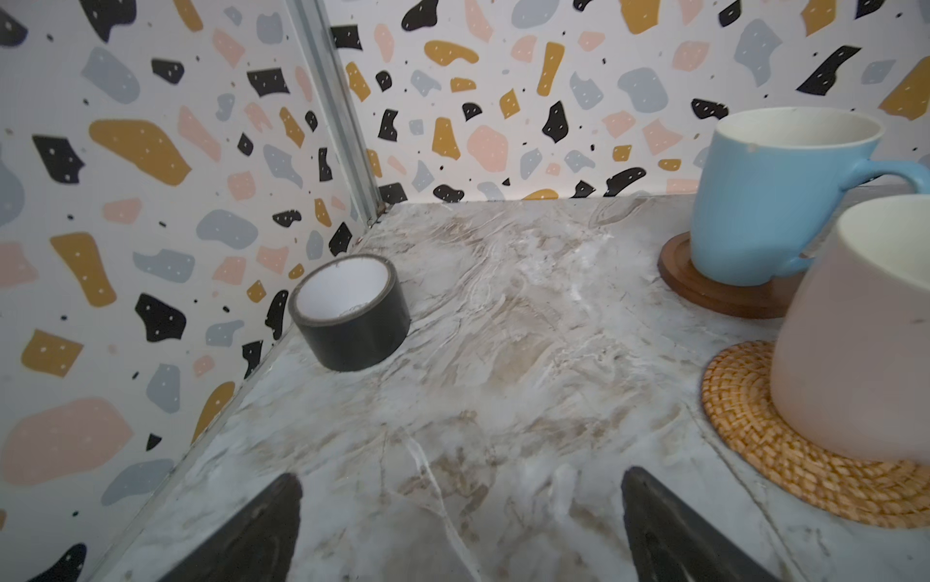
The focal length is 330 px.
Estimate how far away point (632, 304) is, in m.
0.277
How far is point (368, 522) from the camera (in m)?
0.187
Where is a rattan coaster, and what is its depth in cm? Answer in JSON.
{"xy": [754, 428], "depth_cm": 18.8}
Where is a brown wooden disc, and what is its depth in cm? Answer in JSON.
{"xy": [724, 295], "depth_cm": 25.7}
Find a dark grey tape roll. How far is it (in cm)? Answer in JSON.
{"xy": [352, 318], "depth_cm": 24.3}
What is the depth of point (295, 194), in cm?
40.7
